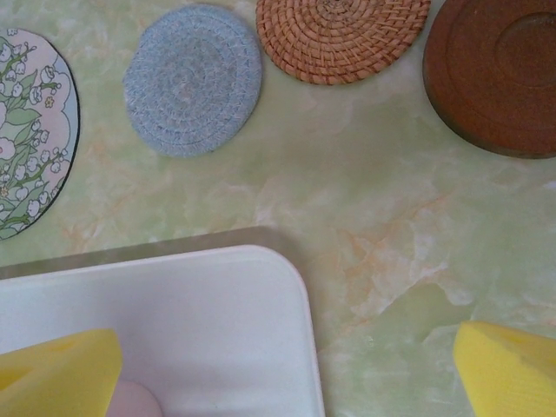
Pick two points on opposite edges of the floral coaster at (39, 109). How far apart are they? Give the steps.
True size ~ 15.0 cm
Opposite edges: (39, 36), (39, 217)
Apparent size = 217 - 36 = 181 px
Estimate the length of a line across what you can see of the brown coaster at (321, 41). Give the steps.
True size ~ 9.3 cm
Opposite edges: (261, 42), (412, 42)
Apparent size = 412 - 261 = 151 px
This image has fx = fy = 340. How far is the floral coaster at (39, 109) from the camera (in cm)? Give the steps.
Distance = focal length * true size / apparent size = 340 * 15.0 / 181 = 28.2 cm
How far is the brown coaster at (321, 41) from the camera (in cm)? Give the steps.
Distance = focal length * true size / apparent size = 340 * 9.3 / 151 = 20.9 cm
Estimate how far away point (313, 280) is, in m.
0.20
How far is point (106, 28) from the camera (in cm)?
26.1
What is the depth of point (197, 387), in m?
0.21
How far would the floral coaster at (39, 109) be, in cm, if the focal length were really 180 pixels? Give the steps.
Distance = focal length * true size / apparent size = 180 * 15.0 / 181 = 14.9 cm
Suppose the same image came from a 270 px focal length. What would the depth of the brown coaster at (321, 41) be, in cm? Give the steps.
Distance = focal length * true size / apparent size = 270 * 9.3 / 151 = 16.6 cm
